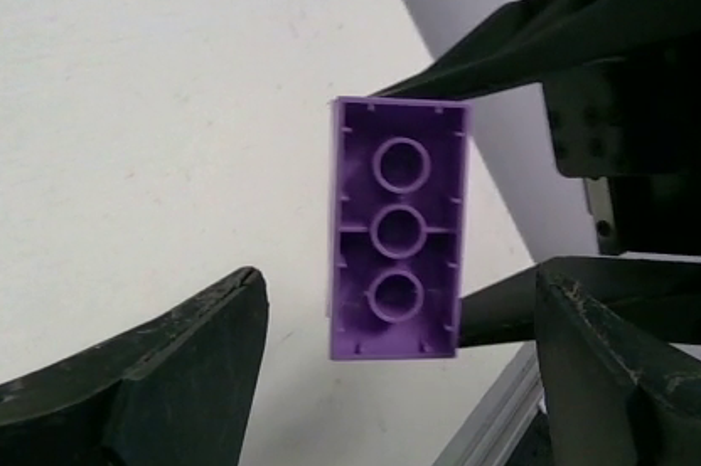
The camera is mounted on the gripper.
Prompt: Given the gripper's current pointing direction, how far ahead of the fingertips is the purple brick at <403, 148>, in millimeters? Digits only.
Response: 31

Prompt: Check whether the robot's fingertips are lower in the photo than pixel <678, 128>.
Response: yes

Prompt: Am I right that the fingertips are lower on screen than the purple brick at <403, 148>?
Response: yes

